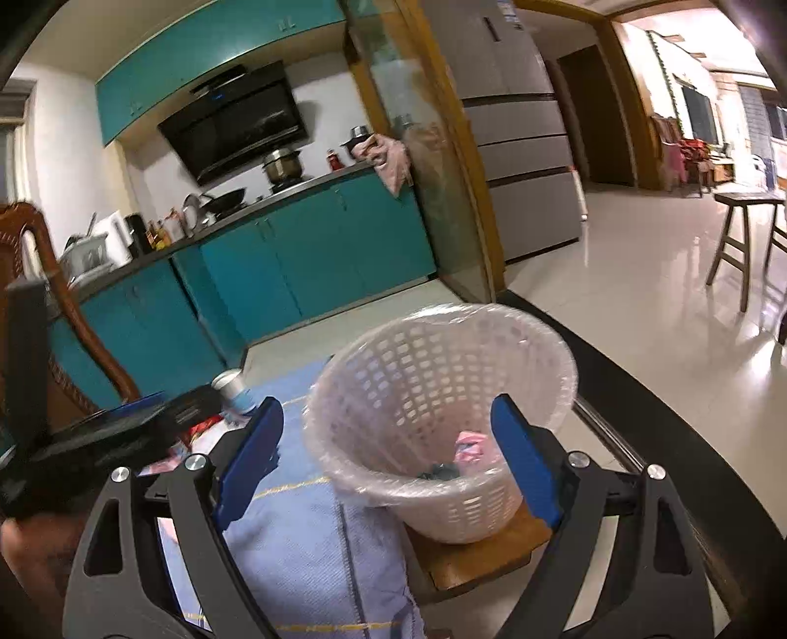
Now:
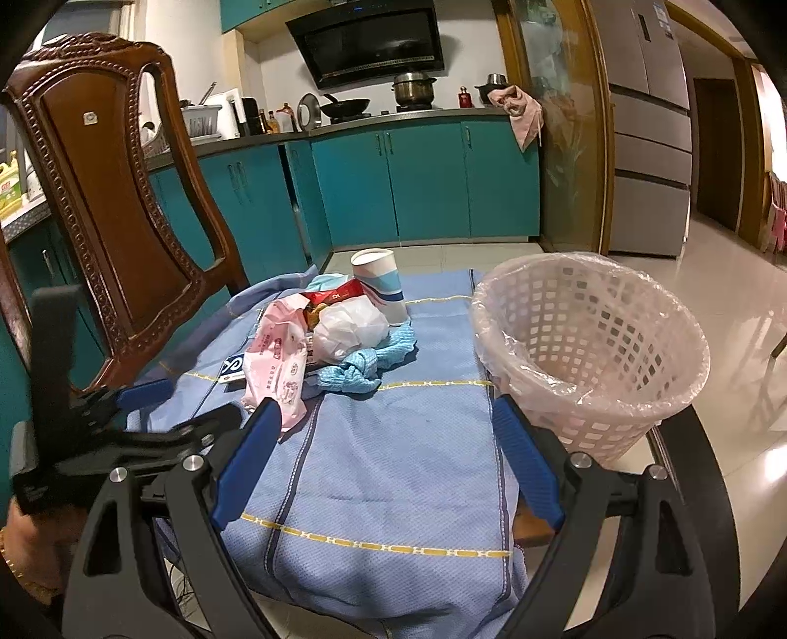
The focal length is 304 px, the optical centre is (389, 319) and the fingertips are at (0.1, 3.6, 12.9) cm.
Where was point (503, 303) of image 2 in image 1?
[349, 390]
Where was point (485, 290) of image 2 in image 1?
[318, 391]
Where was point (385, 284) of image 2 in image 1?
[250, 399]
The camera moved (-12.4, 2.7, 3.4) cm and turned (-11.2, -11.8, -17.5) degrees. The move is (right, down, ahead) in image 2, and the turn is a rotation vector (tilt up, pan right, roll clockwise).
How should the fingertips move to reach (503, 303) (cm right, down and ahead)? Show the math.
Match in image 1: (349, 390)
Lens distortion: too large to triangulate
Estimated depth ≈ 33.8 cm
Right of the camera ≈ 13.4 cm
Down from the camera ≈ -1.9 cm
From the fingertips = (right, down, depth) − fingertips = (13.4, -1.9, 33.8) − (0.1, 3.6, 12.9) = (13.3, -5.5, 20.9) cm
Between the fingers? no
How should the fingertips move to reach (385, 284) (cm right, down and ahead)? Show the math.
Match in image 1: (250, 399)
Lens distortion: too large to triangulate
Estimated depth ≈ 34.5 cm
Right of the camera = (x − centre x) × depth / focal length = (385 − 389) × 34.5 / 304 = -0.5 cm
Down from the camera = (y − centre y) × depth / focal length = (284 − 319) × 34.5 / 304 = -4.0 cm
From the fingertips = (right, down, depth) − fingertips = (-0.5, -4.0, 34.5) − (0.1, 3.6, 12.9) = (-0.6, -7.6, 21.6) cm
Between the fingers? no
